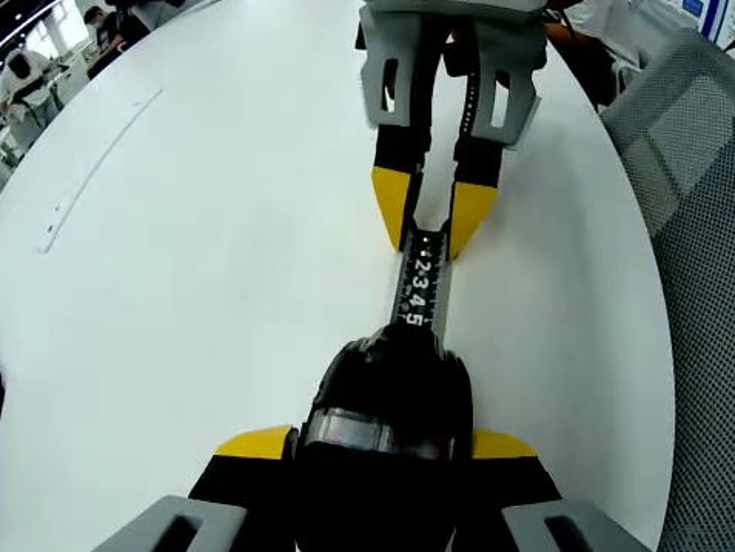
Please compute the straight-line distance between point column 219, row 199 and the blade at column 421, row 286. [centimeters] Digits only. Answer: 16.6
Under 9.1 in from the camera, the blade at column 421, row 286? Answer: yes
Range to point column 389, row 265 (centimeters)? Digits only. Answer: 18.6
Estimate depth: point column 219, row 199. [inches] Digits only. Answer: 9.0
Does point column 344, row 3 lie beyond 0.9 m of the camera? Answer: no
